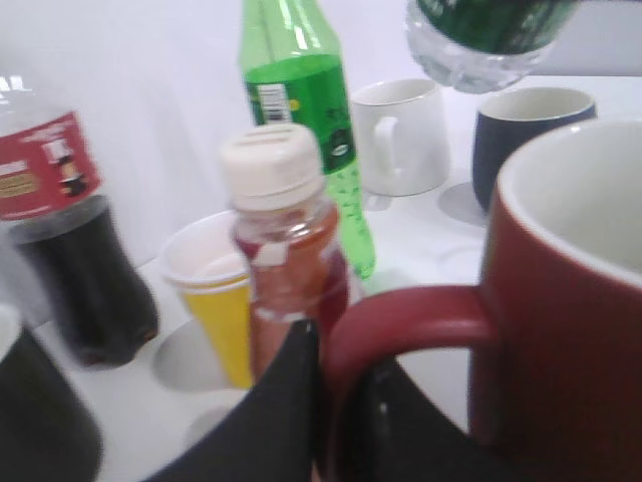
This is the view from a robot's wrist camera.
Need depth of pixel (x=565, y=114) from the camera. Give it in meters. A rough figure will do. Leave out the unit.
0.35
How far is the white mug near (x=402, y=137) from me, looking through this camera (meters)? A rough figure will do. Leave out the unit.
0.43
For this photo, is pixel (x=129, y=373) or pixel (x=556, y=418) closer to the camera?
pixel (x=556, y=418)
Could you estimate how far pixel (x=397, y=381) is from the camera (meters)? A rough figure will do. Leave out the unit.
0.09
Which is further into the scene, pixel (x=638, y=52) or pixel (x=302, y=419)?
pixel (x=638, y=52)
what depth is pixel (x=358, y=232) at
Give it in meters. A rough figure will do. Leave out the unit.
0.33
